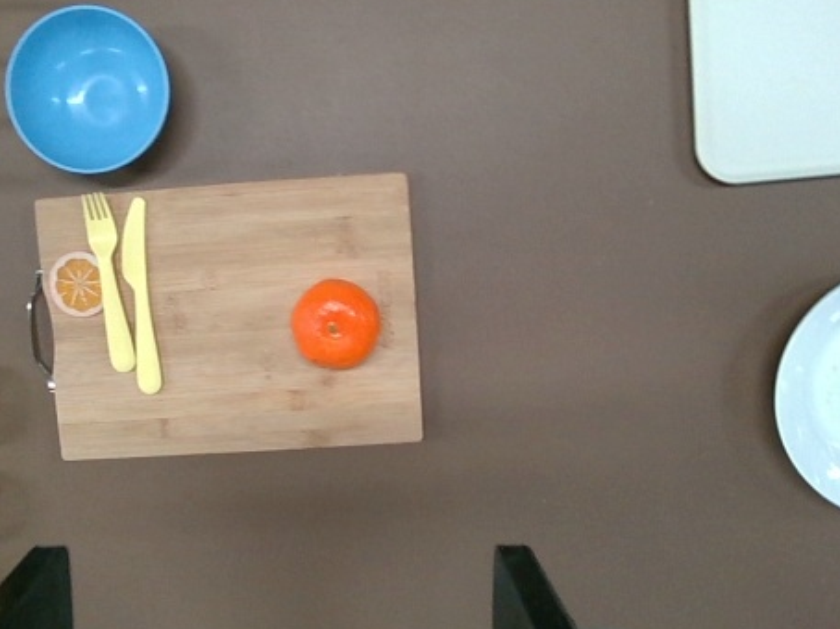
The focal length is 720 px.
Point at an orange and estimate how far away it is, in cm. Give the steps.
Position in the image: (333, 319)
Opposite edges: (291, 324), (380, 324)
Apparent size = 380 - 291 = 89 px
Physical size ~ 7.2 cm
Depth = focal length * physical size / apparent size = 720 * 7.2 / 89 = 58.2 cm
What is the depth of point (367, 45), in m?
0.618
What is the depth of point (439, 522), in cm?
65.4
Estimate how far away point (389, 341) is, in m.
0.629
